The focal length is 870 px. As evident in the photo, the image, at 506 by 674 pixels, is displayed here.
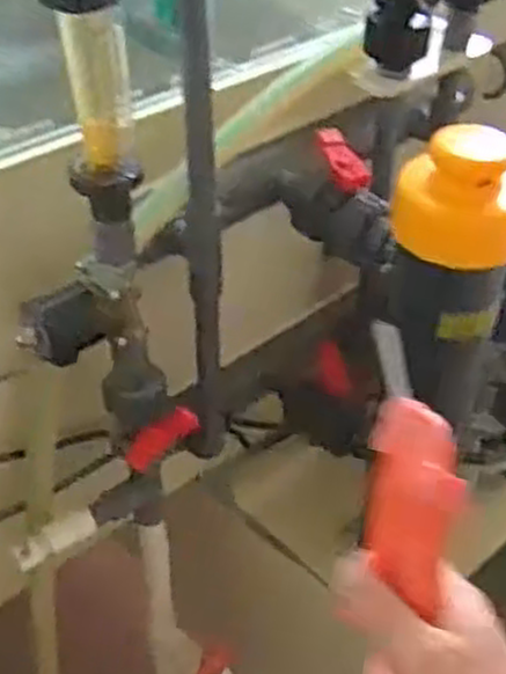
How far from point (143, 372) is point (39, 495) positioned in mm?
156

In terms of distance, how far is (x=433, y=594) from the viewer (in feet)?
1.31

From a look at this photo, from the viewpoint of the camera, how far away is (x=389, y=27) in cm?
74.1

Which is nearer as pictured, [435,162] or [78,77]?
[78,77]

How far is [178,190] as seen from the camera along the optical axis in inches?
27.01

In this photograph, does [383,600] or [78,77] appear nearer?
[383,600]

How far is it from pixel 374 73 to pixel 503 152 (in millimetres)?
195

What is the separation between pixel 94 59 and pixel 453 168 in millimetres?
250

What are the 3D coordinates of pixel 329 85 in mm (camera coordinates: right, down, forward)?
(67, -217, 763)

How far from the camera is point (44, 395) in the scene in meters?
0.74

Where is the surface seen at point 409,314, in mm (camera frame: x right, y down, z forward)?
(129, -18, 708)

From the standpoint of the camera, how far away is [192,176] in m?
0.67

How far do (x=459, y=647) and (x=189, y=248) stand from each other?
40.9cm

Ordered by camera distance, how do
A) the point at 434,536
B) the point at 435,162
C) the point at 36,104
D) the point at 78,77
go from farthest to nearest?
the point at 36,104
the point at 435,162
the point at 78,77
the point at 434,536

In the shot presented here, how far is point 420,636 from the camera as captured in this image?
389 mm

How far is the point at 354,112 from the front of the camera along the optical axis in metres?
0.79

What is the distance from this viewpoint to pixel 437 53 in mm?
785

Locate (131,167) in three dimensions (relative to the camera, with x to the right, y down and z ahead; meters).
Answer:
(-0.081, -0.114, 0.604)

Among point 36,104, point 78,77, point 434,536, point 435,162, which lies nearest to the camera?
point 434,536

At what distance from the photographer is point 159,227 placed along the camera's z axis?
69.6cm

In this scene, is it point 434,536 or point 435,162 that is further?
point 435,162

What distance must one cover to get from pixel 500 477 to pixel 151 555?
1.408ft

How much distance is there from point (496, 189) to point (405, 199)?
0.07 metres
